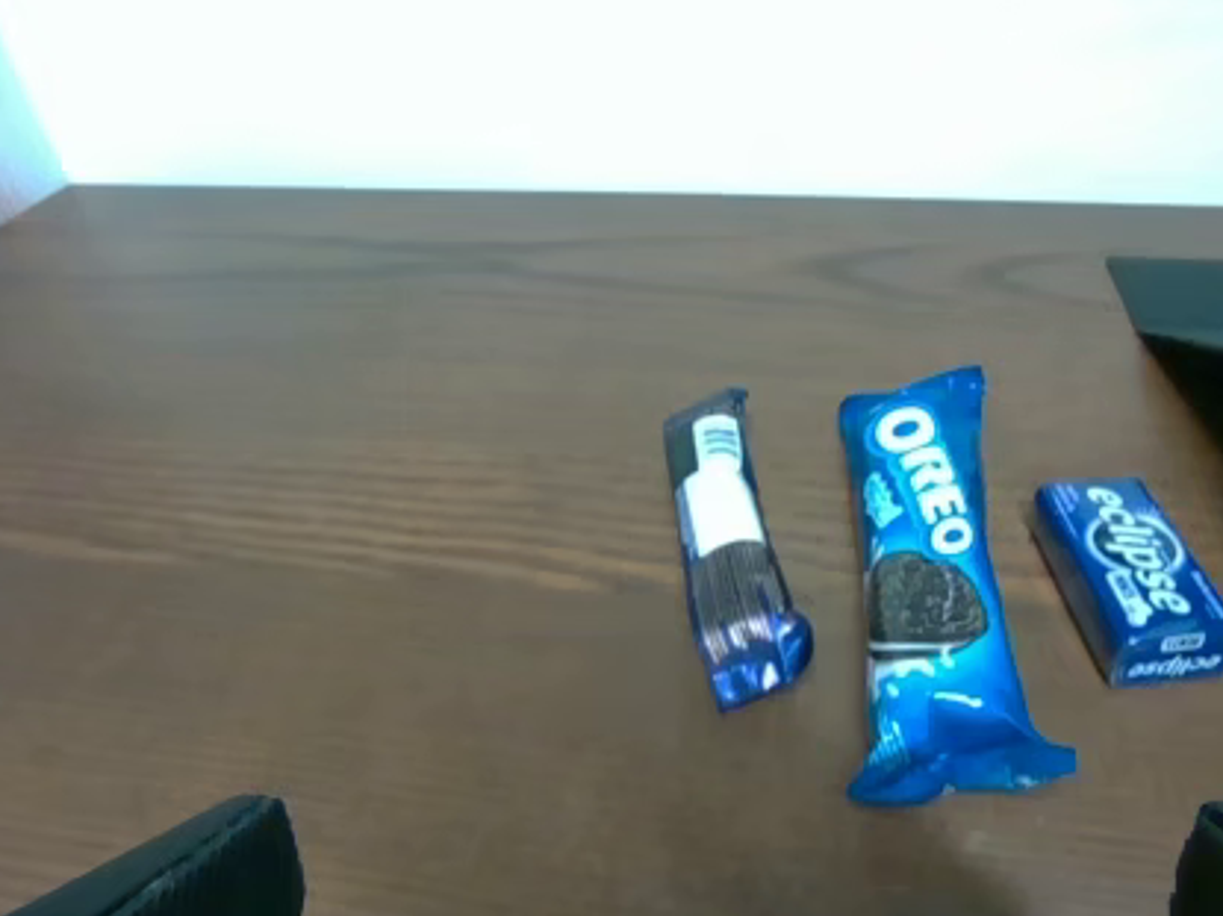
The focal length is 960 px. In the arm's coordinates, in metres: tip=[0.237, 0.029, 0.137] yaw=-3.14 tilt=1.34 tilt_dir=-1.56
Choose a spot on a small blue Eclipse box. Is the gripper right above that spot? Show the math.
Small blue Eclipse box: pixel (1144, 602)
Where the gripper would land: below the image
Error right in the image ≈ 0.124 m
Error up in the image ≈ 0.157 m
Image right, in the arm's axes = (cos(yaw), sin(yaw)) = (cos(-3.14), sin(-3.14)) = (-1.000, -0.002)
Image up, in the arm's axes = (-sin(yaw), cos(yaw)) = (0.002, -1.000)
Move = error right × image right + error up × image up = 0.124 × (-1.000, -0.002) + 0.157 × (0.002, -1.000) = (-0.124, -0.157) m
Goal = tip + move = (0.237, 0.029) + (-0.124, -0.157) = (0.113, -0.128) m
Distance to move = √((-0.124)² + (-0.157)²) = 0.200 m
Lined up (within 0.02 m)? 0.200 ≥ 0.02, so no
